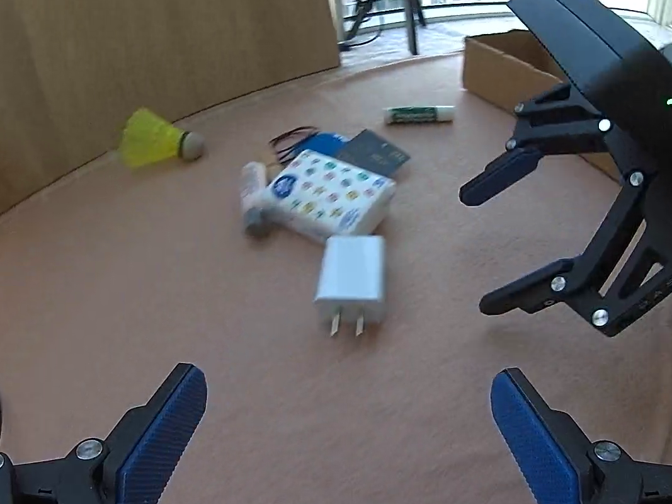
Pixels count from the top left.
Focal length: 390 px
If I add a logo on one half, which half makes it overlap the part of the cardboard box seen at (505, 71), right or left?
(A) right
(B) left
A
If you convert top-origin pixel y to y-up coordinates using y' = height - y, which has the smaller y', the white plug charger seen at (352, 280) or the small tube seen at (252, 197)?
(A) the white plug charger
(B) the small tube
A
To hold on to the yellow shuttlecock seen at (157, 137) for as long as possible while panning, which way should the camera go, left or right?
(A) left
(B) right
A
Seen from the camera, does reaching the yellow shuttlecock seen at (157, 137) from its left put the hand between the green glue stick seen at (419, 116) and the yellow shuttlecock seen at (157, 137)?
(A) no
(B) yes
A
